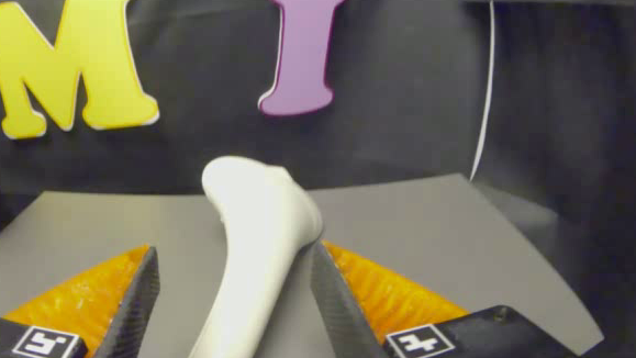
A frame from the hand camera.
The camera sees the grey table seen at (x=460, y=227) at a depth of 325 millimetres.
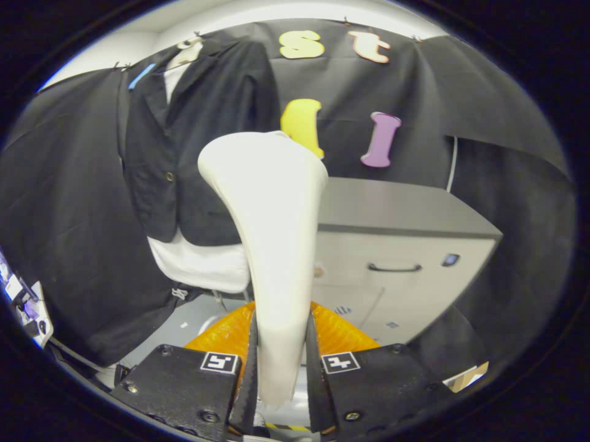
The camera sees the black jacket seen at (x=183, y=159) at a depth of 379 millimetres.
